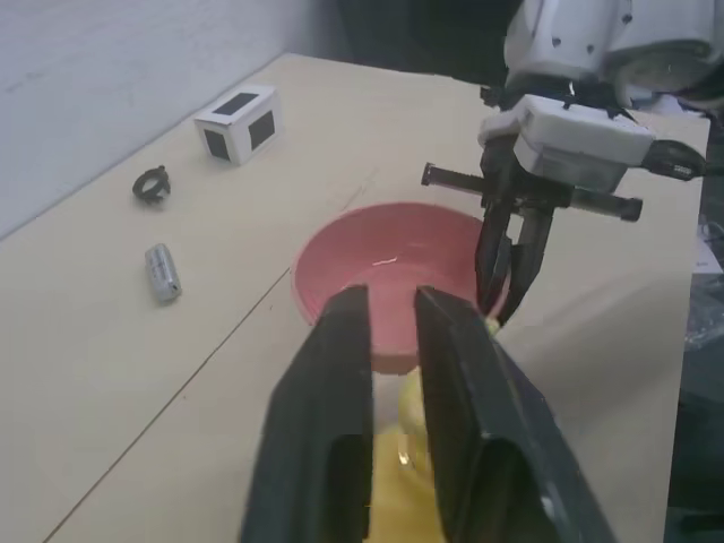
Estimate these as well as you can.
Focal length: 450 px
The depth of the spot at (463, 226) is 307mm.
The depth of the spot at (368, 378) is 67mm.
The depth of the spot at (67, 84) is 544mm.
The depth of the spot at (605, 212) is 250mm.
The depth of the spot at (203, 299) is 421mm.
The depth of the spot at (334, 399) is 62mm.
